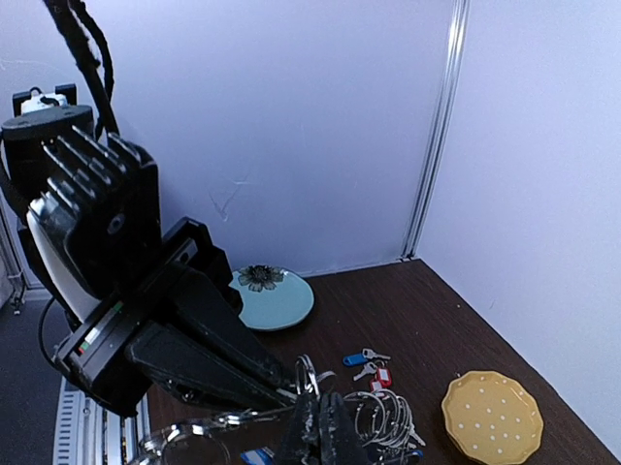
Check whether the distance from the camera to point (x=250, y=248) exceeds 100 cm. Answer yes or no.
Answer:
no
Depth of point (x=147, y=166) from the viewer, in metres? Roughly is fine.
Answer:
Estimated at 0.08 m.
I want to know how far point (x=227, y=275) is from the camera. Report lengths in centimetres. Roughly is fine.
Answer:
That's 19 cm.
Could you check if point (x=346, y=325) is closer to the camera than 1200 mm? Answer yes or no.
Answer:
yes
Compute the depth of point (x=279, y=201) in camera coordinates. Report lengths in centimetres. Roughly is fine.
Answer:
72 cm from the camera.
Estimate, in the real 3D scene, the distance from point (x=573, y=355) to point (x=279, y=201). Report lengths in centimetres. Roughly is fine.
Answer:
Around 69 cm, point to point.
